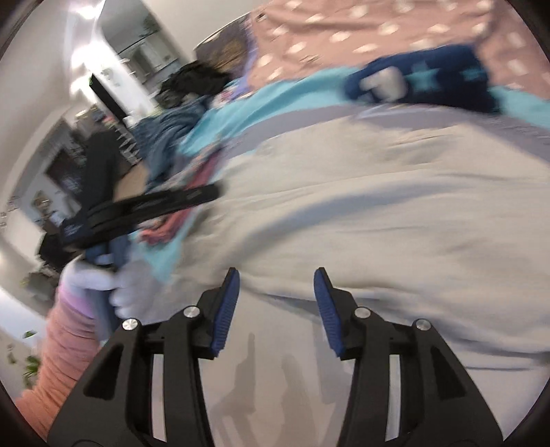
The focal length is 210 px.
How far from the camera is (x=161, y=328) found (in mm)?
71

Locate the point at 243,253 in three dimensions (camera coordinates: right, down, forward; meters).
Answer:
(-0.031, 0.030, 0.211)

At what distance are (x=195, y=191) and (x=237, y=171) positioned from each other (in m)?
0.11

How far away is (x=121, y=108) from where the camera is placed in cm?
233.5

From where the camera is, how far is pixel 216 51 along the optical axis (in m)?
0.93

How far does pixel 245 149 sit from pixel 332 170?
21.2cm

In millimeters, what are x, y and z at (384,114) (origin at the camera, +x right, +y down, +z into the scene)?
(157, -155, 245)

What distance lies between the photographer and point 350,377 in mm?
108

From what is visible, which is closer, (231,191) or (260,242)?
(260,242)

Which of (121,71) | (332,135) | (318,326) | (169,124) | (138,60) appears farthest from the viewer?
(138,60)

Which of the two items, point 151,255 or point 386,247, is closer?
point 386,247

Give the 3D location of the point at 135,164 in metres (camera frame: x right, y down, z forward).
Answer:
(-2.725, -1.138, 3.384)

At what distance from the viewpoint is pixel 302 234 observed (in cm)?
19.2

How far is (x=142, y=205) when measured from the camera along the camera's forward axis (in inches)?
6.04

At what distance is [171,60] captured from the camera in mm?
2559

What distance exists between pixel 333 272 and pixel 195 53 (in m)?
1.56

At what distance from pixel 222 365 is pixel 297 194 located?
7.20 inches

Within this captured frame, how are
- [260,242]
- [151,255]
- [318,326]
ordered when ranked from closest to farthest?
1. [318,326]
2. [260,242]
3. [151,255]

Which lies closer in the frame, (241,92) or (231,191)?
(231,191)

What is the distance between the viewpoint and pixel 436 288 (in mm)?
112

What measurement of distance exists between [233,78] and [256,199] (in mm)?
990

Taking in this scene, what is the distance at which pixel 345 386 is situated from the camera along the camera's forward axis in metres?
0.11

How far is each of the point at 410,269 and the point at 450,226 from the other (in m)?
0.05
